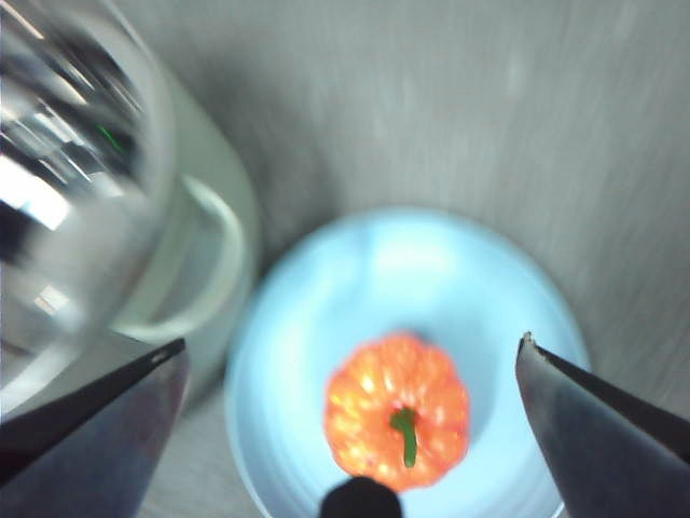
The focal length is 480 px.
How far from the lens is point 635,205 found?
1.006 feet

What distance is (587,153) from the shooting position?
32.3 centimetres

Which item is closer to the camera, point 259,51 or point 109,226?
point 109,226

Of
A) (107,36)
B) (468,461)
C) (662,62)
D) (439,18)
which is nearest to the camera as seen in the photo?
(107,36)

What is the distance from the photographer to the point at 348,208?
337 mm

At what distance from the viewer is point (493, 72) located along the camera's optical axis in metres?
0.354

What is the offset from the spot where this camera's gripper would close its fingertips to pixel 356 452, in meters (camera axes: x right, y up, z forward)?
(0.001, -0.067, 0.099)

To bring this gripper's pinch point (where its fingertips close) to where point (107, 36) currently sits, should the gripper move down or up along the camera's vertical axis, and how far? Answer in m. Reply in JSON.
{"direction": "up", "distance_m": 0.133}

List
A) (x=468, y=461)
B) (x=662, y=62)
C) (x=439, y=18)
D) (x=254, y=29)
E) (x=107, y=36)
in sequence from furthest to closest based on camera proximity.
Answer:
(x=254, y=29), (x=439, y=18), (x=662, y=62), (x=468, y=461), (x=107, y=36)

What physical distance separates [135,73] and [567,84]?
0.911 ft

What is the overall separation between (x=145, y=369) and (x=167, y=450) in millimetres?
232

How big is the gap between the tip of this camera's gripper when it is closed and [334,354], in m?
0.174

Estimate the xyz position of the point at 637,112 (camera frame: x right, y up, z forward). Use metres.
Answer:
(0.190, 0.097, 0.326)

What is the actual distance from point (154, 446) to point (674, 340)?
0.284 metres

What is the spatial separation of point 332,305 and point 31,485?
0.241 metres

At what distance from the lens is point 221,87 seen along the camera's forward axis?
389 millimetres

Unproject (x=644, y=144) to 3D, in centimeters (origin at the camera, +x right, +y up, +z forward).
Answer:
(18.9, 7.4, 31.8)

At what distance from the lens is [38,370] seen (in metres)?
0.185

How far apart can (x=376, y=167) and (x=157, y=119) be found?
0.554 feet

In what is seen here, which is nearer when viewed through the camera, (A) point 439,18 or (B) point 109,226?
(B) point 109,226

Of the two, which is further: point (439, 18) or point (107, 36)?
point (439, 18)

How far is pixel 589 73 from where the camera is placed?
341 mm

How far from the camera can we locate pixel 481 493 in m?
0.267

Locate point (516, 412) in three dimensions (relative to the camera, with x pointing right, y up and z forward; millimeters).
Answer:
(92, -88, 276)

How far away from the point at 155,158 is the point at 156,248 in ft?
0.125

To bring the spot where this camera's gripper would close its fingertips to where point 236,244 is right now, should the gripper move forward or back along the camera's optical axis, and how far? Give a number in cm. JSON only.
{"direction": "forward", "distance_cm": 7.2}

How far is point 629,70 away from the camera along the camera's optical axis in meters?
0.337
